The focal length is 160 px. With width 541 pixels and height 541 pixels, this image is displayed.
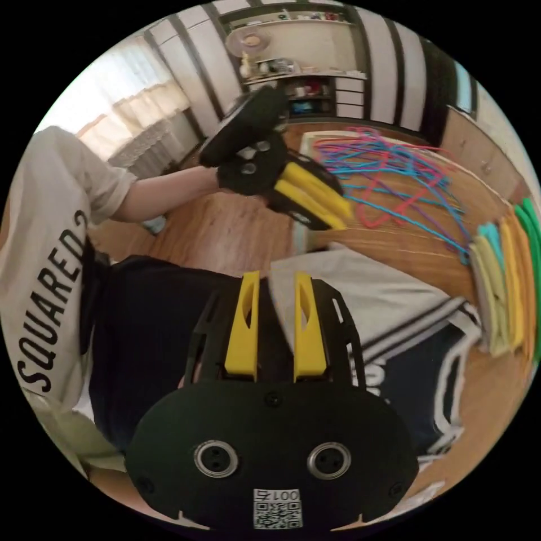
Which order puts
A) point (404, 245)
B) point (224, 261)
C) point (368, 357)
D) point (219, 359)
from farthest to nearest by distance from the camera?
point (224, 261) → point (404, 245) → point (368, 357) → point (219, 359)

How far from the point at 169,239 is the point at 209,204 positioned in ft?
1.598

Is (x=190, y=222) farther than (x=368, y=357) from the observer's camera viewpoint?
Yes

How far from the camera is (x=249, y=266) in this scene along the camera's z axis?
937mm

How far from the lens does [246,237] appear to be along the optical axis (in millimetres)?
1022

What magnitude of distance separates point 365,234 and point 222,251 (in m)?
0.928

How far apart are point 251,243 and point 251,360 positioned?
972mm

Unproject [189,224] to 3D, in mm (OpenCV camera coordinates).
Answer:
(-739, -456, 1243)

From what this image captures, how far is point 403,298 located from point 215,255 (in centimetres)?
104.1

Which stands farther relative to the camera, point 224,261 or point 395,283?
point 224,261

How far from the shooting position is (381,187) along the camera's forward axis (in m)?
0.291

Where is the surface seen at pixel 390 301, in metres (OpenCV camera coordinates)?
(0.177, 0.038, 0.197)

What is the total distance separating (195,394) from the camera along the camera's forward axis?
4.3 centimetres

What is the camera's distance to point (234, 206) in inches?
46.02

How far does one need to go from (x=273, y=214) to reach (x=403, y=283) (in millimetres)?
972

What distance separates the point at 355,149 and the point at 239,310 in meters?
0.545

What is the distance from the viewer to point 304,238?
0.287m

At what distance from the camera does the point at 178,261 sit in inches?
44.04

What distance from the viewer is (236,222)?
109.7 centimetres

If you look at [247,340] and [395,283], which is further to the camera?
[395,283]

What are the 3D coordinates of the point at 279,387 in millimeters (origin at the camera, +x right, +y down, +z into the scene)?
(2, 39, 48)

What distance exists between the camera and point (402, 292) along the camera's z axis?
195 mm

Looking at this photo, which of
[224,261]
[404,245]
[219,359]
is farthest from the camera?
[224,261]
